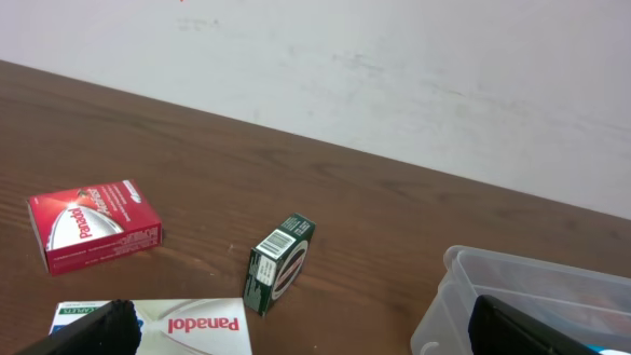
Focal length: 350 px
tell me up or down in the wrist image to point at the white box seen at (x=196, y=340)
down
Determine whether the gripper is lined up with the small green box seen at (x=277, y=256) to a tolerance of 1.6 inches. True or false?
false
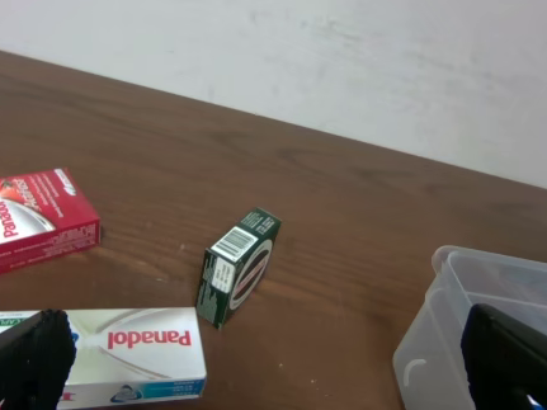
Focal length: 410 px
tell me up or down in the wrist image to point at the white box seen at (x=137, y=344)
down
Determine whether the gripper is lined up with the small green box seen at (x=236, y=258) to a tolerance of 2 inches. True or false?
false
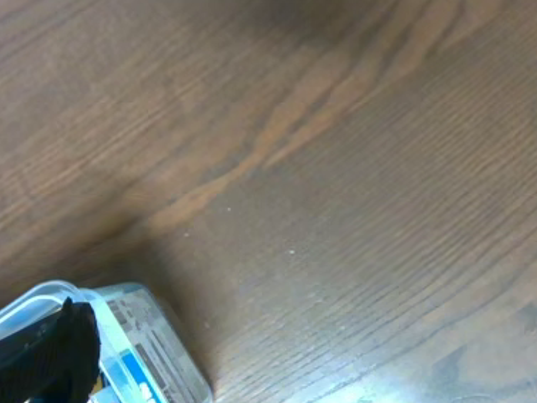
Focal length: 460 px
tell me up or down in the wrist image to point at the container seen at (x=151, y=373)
down
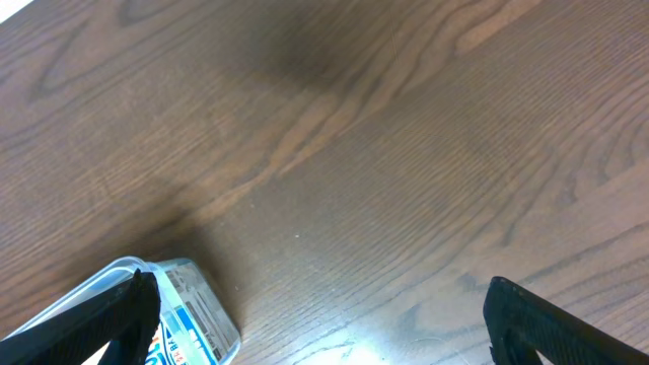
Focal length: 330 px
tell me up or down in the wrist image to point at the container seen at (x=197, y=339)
down
